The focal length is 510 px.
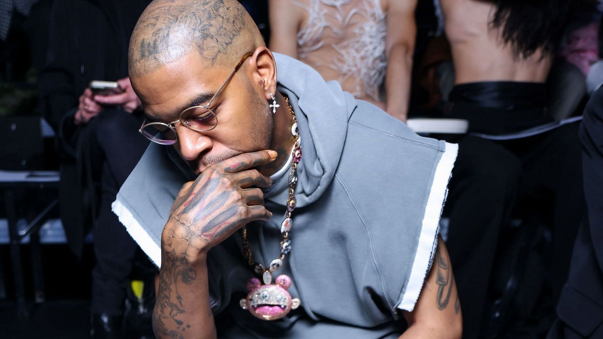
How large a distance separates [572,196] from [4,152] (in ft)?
7.98

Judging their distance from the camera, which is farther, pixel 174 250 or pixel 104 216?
pixel 104 216

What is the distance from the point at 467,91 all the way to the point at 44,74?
72.8 inches

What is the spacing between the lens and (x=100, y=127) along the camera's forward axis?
1886 millimetres

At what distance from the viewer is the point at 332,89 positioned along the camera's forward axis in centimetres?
119

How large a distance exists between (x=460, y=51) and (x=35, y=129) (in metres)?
1.99

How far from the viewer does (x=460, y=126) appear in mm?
1789

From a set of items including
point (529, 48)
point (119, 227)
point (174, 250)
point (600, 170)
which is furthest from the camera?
point (529, 48)

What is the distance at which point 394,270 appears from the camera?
42.6 inches

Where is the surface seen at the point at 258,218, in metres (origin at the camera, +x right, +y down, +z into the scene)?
(-0.09, 0.10, 1.04)

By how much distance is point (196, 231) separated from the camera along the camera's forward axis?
100cm

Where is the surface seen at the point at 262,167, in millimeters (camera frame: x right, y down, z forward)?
(-84, -4, 1117)

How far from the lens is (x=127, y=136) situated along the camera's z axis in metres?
1.86

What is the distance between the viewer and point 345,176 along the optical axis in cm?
112

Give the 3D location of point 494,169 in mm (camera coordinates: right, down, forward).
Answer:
(701, 2, 1859)

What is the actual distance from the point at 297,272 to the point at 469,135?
3.65 ft

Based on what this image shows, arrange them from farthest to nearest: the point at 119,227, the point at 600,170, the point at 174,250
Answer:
1. the point at 119,227
2. the point at 600,170
3. the point at 174,250

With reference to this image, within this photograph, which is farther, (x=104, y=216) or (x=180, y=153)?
(x=104, y=216)

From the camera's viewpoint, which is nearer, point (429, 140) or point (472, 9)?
point (429, 140)

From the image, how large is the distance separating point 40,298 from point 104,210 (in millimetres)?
854

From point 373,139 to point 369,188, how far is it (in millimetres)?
109

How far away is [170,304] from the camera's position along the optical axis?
1088mm

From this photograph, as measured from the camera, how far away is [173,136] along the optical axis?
40.8 inches
